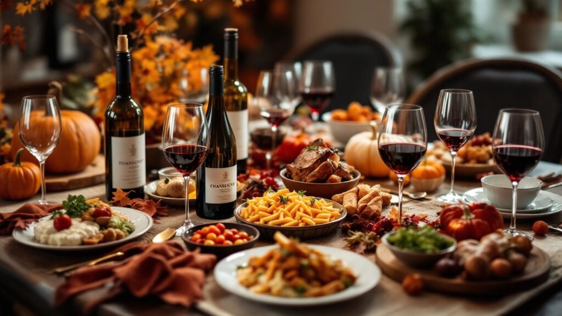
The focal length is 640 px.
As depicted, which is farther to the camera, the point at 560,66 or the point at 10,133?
the point at 560,66

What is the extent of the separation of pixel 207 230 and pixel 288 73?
876 millimetres

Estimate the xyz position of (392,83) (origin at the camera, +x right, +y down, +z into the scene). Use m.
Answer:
(0.42, -0.28, 2.40)

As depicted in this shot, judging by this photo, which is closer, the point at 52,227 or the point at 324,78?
the point at 52,227

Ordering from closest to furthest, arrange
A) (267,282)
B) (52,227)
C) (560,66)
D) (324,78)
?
(267,282), (52,227), (324,78), (560,66)

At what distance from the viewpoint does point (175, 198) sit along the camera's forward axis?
5.21 feet

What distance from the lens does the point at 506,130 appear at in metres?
1.32

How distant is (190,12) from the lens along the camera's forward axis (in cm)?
477

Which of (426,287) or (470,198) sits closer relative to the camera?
(426,287)

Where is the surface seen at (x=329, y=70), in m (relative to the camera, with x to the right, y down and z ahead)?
(0.18, -0.33, 2.42)

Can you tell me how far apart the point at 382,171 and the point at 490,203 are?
39 centimetres

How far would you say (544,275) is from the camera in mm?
1155

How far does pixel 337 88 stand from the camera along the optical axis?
10.9 ft

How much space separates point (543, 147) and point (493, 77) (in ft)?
4.33

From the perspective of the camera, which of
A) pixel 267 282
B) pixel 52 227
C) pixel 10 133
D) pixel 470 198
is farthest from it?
pixel 10 133

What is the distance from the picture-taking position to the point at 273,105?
2.00 meters

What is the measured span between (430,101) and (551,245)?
1404mm

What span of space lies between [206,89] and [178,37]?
113 inches

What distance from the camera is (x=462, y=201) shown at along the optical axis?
1563mm

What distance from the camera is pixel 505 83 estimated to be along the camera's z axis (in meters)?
2.52

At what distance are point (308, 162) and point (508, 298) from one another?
0.66 metres

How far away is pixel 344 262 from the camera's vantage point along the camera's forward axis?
118 cm

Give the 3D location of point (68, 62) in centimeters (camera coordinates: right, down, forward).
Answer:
(-163, -73, 490)
